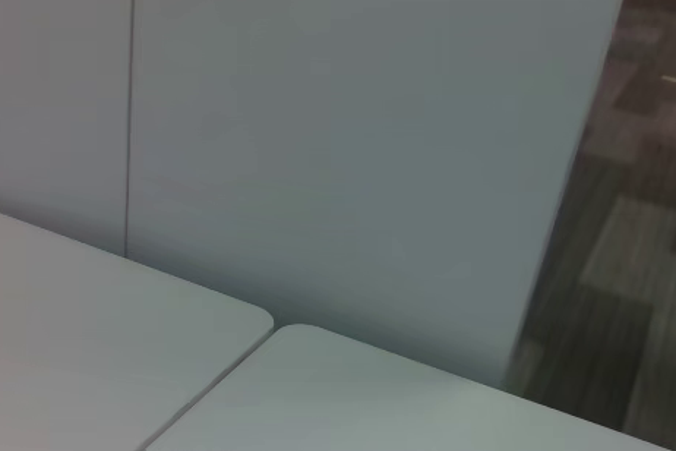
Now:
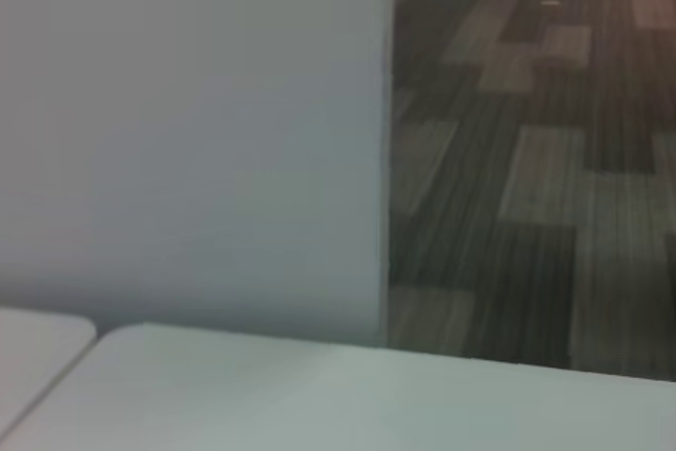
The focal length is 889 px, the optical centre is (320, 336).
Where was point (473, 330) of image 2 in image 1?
[536, 380]
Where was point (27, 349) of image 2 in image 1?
[220, 326]
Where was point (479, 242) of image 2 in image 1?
[558, 298]
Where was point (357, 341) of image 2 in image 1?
[484, 381]
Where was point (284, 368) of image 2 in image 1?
[427, 390]
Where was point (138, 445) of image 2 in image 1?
[310, 426]
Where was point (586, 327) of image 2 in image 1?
[644, 402]
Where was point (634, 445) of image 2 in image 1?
out of view
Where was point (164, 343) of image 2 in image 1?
[329, 346]
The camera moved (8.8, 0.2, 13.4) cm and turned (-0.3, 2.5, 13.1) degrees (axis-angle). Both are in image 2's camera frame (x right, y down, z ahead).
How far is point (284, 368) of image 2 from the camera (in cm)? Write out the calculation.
Same point in image 1: (427, 390)
Lens distortion: small
Without the rotation = (427, 390) rotated by (0.3, -2.5, -13.1) degrees = (397, 364)
Parallax in x = 397 − 284 = 113 px
Pixels from centre = 397 − 320 = 77 px
Depth = (focal length × move right − pixels from centre × move ahead) / parallax = (889 × 8.8 − 77 × 13.4) / 113 = (7823.2 − 1031.8) / 113 = 6791.4 / 113 = 60.1 cm
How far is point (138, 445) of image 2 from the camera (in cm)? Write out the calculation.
Same point in image 1: (310, 426)
Lens distortion: small
Without the rotation = (310, 426) rotated by (0.3, -2.5, -13.1) degrees = (292, 426)
Parallax in x = 292 − 138 = 154 px
Pixels from centre = 292 − 320 = -28 px
Depth = (focal length × move right − pixels from centre × move ahead) / parallax = (889 × 8.8 − (-28) × 13.4) / 154 = (7823.2 − (-375.2)) / 154 = 8198.4 / 154 = 53.2 cm
